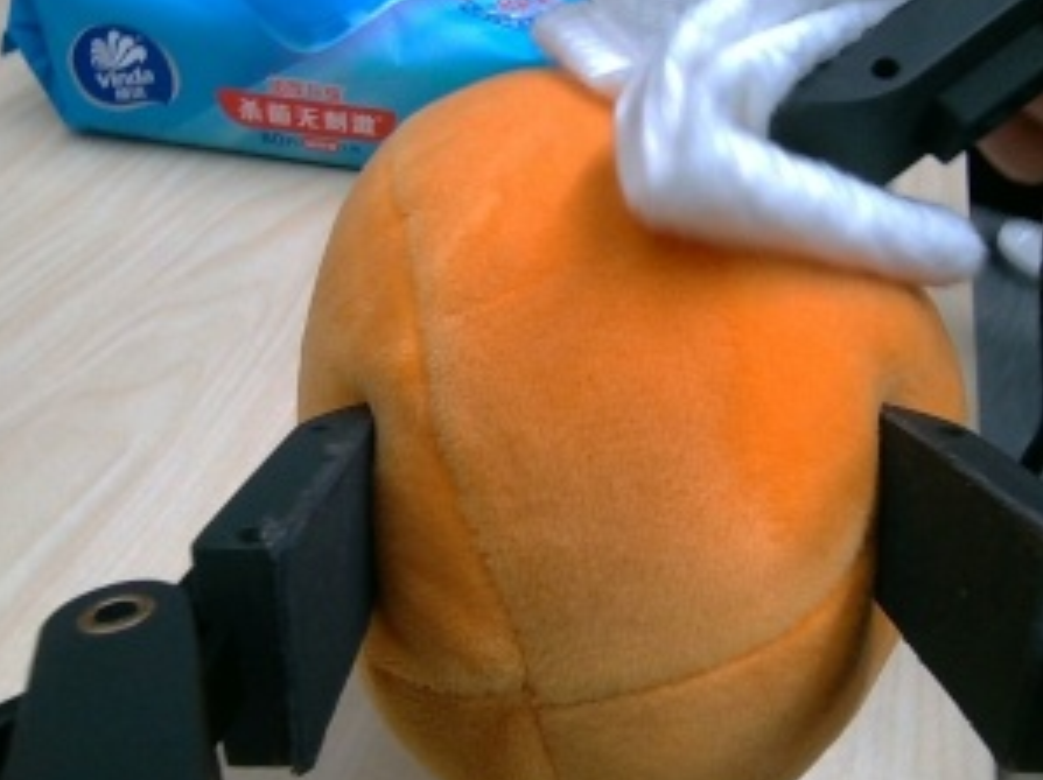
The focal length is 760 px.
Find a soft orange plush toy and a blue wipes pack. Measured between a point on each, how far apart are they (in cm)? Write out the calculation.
Soft orange plush toy: pixel (624, 383), depth ≈ 7.6 cm
Blue wipes pack: pixel (264, 68), depth ≈ 25.6 cm
Offset across the image ≈ 15.4 cm
Depth offset = 25.6 - 7.6 = 18.0 cm
Total distance = sqrt(offset across the image^2 + depth offset^2) = sqrt(15.4^2 + 18.0^2) = 23.7 cm
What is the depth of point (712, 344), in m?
0.077
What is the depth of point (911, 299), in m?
0.092
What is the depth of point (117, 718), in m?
0.053
